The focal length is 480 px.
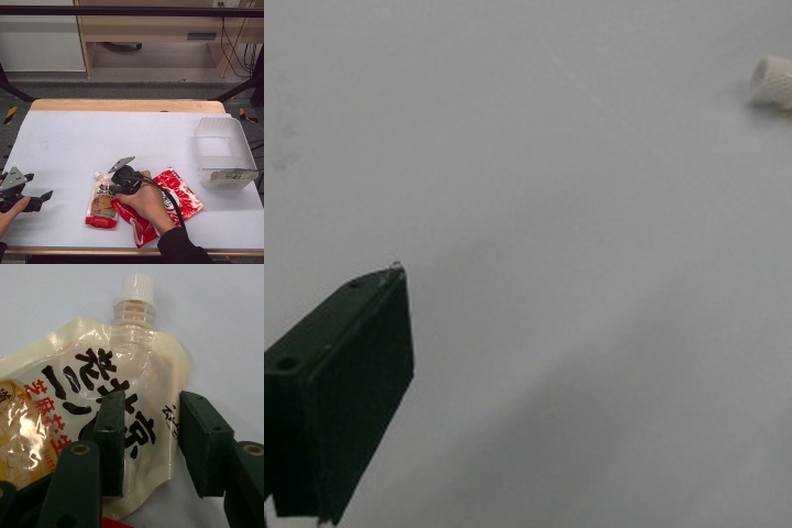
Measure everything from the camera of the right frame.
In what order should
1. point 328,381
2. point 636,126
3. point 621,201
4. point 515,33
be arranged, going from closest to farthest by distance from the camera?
point 328,381, point 621,201, point 636,126, point 515,33

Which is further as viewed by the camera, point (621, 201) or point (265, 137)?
point (265, 137)

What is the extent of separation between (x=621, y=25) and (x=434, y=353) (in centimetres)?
20.8

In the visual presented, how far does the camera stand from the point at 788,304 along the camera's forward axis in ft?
0.50

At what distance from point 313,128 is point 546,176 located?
11.7 centimetres

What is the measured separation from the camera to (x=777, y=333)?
0.15 metres

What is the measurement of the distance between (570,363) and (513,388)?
0.02 metres

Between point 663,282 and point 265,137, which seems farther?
point 265,137

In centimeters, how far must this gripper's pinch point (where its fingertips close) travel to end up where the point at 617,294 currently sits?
5.1

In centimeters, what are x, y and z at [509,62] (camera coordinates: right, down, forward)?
(-0.9, -10.4, 24.8)

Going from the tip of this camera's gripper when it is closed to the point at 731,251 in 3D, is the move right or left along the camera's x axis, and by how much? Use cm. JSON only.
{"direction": "right", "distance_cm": 5.7}

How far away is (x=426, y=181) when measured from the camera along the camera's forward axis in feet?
0.66

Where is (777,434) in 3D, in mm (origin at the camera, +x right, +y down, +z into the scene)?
(70, 48, 129)

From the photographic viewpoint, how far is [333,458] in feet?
0.23

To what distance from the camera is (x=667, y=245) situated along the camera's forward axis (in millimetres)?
171

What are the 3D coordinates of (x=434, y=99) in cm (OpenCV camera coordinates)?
(-4.5, -8.0, 23.5)

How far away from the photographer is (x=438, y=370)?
0.497 ft

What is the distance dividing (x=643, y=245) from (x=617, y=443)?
71 millimetres

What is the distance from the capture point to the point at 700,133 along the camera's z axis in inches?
8.01

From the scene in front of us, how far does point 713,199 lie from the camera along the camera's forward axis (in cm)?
18.1

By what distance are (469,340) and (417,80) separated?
153mm

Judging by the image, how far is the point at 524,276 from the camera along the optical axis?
0.554 ft

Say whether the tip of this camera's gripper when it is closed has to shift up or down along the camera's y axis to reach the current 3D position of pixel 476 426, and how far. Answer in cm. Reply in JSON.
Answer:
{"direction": "down", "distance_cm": 4.0}

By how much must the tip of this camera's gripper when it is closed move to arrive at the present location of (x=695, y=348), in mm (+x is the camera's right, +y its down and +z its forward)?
(37, 19, 34)

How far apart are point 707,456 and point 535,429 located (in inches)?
1.89

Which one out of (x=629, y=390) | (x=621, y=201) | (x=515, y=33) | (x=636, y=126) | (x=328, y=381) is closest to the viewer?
(x=328, y=381)

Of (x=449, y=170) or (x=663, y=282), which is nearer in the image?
(x=663, y=282)
